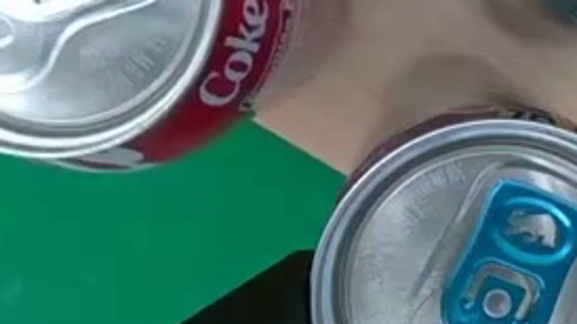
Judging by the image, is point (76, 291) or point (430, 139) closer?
point (430, 139)

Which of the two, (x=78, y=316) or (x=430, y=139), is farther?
(x=78, y=316)

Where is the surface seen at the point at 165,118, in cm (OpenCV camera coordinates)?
(-1.7, -0.6, 10.7)

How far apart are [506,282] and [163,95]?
5.6 cm

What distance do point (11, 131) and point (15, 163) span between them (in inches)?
7.81

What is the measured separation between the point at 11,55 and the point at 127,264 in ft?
0.650

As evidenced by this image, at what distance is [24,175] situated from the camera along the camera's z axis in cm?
29.7

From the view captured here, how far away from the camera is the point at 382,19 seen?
0.210m

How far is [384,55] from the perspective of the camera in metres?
0.212

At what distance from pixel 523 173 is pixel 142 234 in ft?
0.735

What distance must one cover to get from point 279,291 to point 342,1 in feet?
0.458

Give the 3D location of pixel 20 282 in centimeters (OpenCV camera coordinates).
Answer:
(-10.6, 4.9, 30.6)

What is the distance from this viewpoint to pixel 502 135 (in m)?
0.086

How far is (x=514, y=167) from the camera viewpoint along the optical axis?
8.7 cm

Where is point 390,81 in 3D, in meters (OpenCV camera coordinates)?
(0.032, -0.025, 0.213)

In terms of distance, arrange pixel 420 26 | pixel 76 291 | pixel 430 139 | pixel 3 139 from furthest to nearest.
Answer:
pixel 76 291 → pixel 420 26 → pixel 3 139 → pixel 430 139

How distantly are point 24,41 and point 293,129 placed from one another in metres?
0.124

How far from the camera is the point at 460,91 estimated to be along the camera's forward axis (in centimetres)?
20.9

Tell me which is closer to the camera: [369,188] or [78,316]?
[369,188]

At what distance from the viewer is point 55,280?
0.993 feet

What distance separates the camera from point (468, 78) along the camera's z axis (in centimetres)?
20.8

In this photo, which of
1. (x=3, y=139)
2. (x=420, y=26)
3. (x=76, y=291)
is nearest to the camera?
(x=3, y=139)

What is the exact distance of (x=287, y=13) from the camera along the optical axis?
0.382 ft
